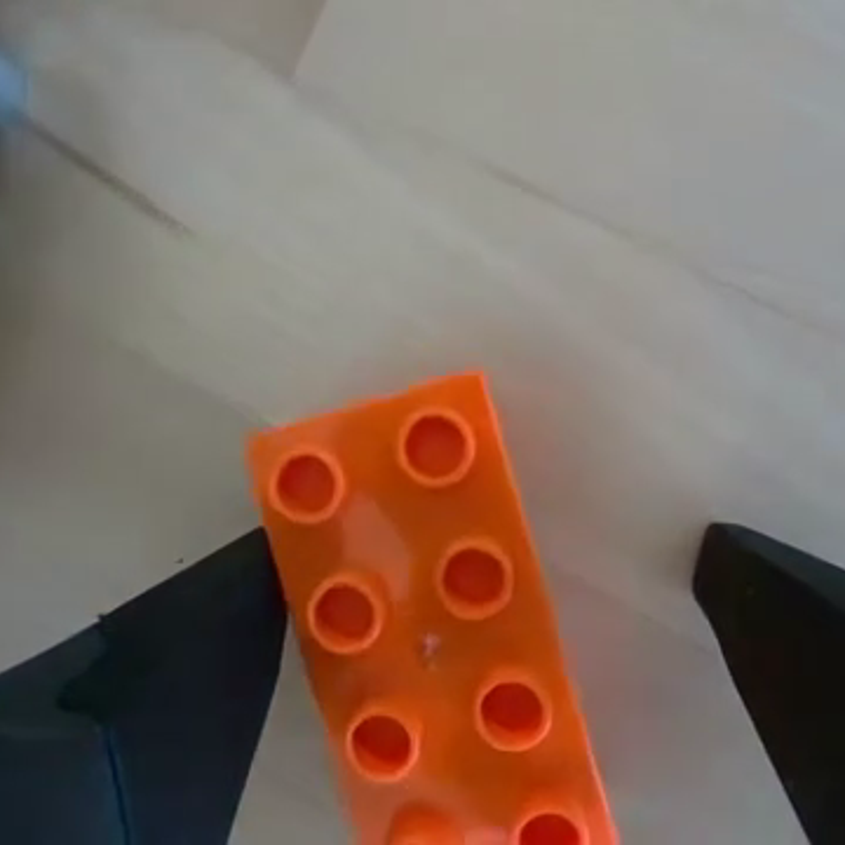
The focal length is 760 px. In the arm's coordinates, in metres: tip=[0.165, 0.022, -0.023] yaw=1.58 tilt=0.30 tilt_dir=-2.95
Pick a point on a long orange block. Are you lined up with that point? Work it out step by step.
Long orange block: at (433, 623)
Going straight down, the gripper lands at: (485, 562)
Error right in the picture ≈ -0.006 m
Error up in the picture ≈ -0.002 m
Picture right, in the arm's axes = (cos(yaw), sin(yaw)) = (cos(1.58), sin(1.58)) = (-0.009, 1.000)
Picture up, in the arm's axes = (-sin(yaw), cos(yaw)) = (-1.000, -0.009)
Move = error right * picture right + error up * picture up = -0.006 * (-0.009, 1.000) + (-0.002) * (-1.000, -0.009) = (0.002, -0.006) m
Target = tip + move = (0.165, 0.022) + (0.002, -0.006) = (0.167, 0.016) m
Length of the move = sqrt(0.002^2 + (-0.006)^2) = 0.006 m
Lined up (within 0.02 m)? 0.006 < 0.02, so yes
